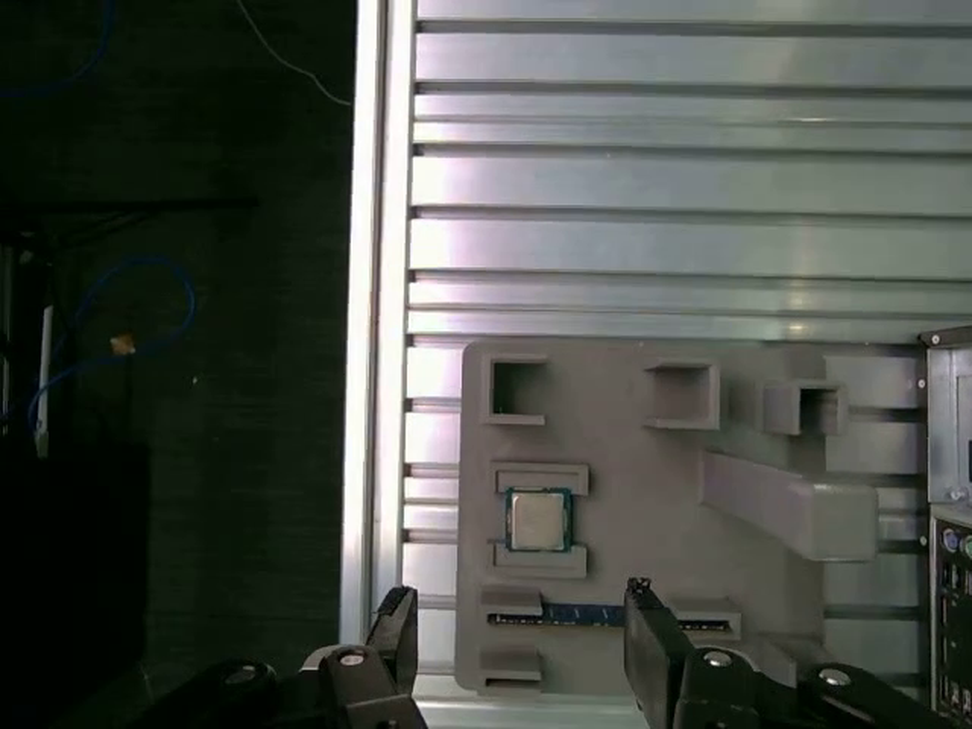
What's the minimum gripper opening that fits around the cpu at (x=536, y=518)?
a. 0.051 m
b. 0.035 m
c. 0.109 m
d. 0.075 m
b
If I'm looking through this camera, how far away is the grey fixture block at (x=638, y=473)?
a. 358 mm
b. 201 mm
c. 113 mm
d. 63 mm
a
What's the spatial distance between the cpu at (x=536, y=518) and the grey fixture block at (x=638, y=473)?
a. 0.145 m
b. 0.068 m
b
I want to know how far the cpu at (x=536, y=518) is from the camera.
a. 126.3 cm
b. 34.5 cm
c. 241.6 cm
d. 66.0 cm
b
